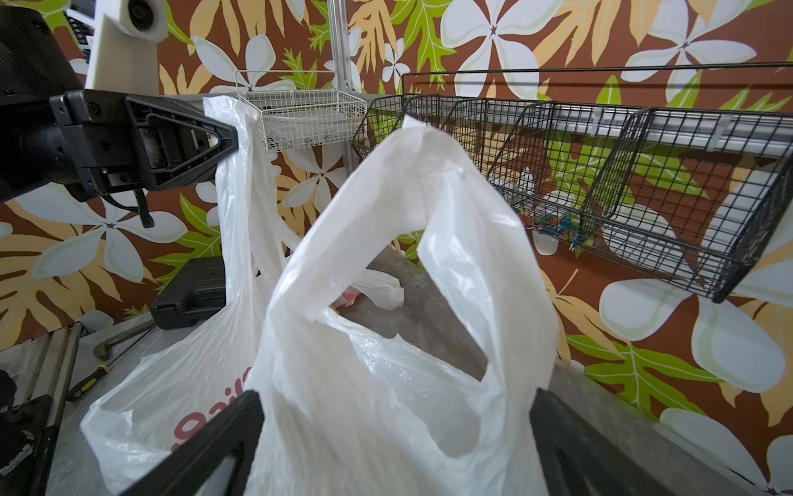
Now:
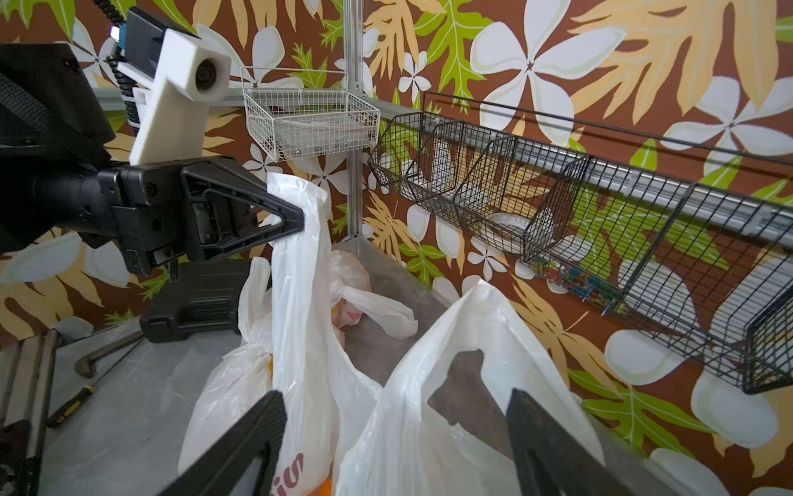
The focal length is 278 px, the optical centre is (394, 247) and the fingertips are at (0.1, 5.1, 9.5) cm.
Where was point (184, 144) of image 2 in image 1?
[136, 84]
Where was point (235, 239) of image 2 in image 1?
[181, 163]
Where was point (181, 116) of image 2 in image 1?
[129, 56]
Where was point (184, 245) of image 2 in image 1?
[138, 174]
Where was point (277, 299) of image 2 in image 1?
[223, 218]
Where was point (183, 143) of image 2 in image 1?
[135, 83]
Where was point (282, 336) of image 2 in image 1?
[230, 250]
